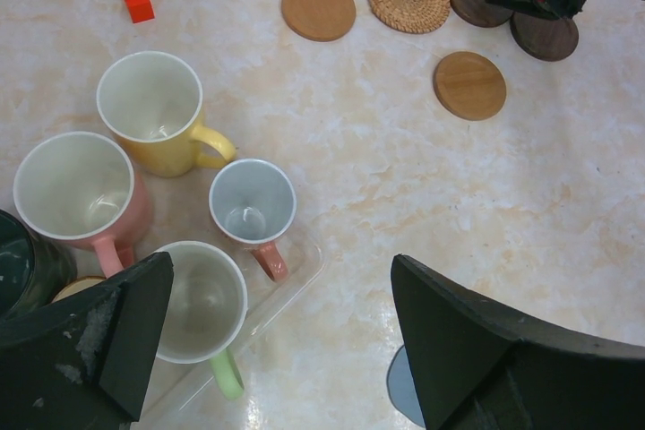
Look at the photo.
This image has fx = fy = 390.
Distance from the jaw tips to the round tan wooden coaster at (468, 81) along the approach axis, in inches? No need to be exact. Still 13 inches.
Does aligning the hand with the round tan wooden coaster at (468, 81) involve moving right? yes
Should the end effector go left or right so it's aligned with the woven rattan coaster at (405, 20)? I'm going with right.
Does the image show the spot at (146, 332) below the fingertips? Yes.
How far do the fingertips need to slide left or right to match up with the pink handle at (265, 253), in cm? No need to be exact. It comes to 1 centimeter to the left.
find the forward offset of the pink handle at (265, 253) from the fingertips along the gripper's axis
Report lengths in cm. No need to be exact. 10 centimeters or so.
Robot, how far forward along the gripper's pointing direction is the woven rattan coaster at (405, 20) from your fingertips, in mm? Approx. 404 millimeters.
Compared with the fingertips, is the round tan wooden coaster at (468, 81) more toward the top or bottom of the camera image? The round tan wooden coaster at (468, 81) is nearer the top of the camera image than the fingertips.
